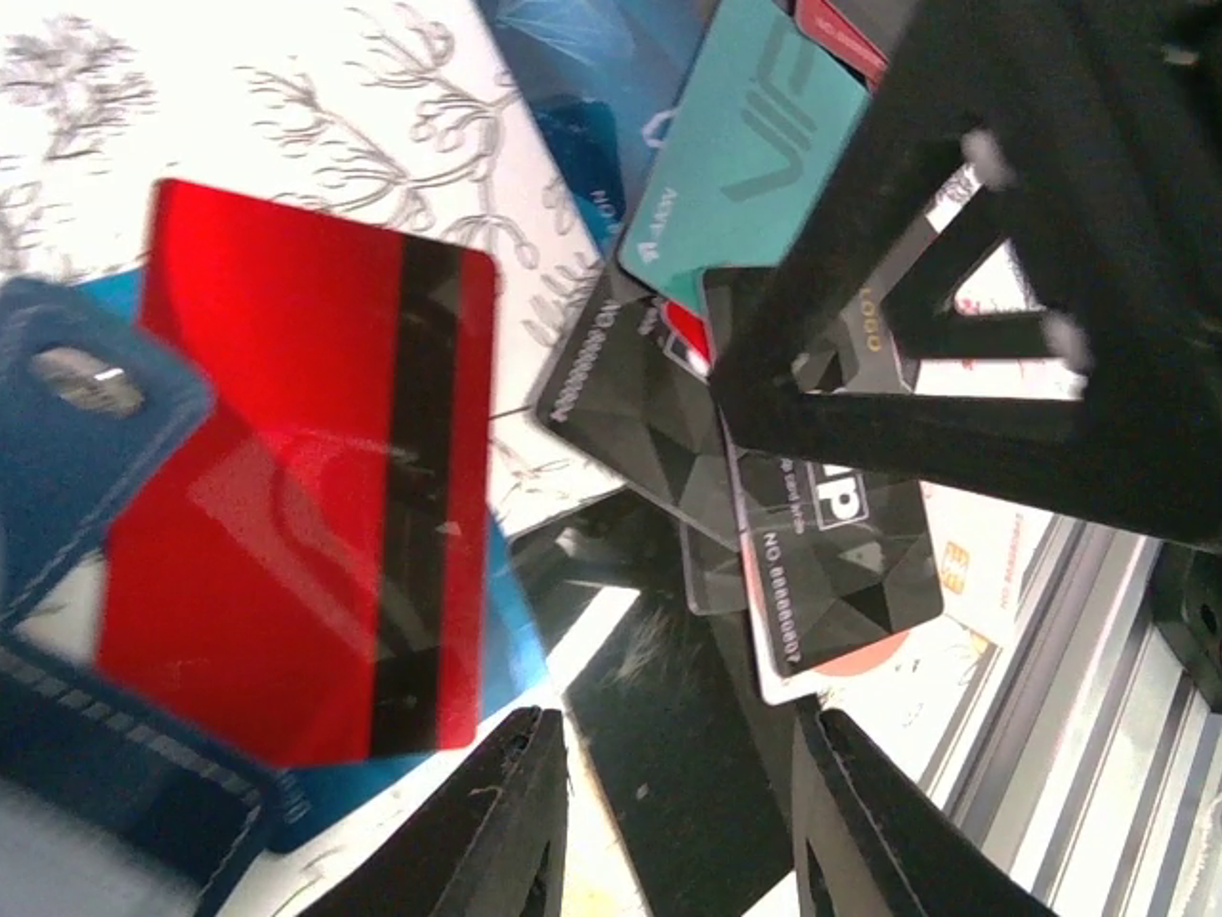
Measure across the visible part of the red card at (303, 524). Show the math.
True size ≈ 8.5 cm
Edges: (280, 765), (334, 218)
Size in the image = √((334 - 280)² + (765 - 218)²) = 550 px
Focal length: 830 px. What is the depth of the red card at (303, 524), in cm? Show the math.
Depth = focal length · true size / size in the image = 830 · 8.5 / 550 = 12.8 cm
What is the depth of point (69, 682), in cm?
10.4
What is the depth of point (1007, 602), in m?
0.217
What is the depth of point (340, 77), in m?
0.139
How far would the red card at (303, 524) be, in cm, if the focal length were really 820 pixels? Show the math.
Depth = focal length · true size / size in the image = 820 · 8.5 / 550 = 12.7 cm
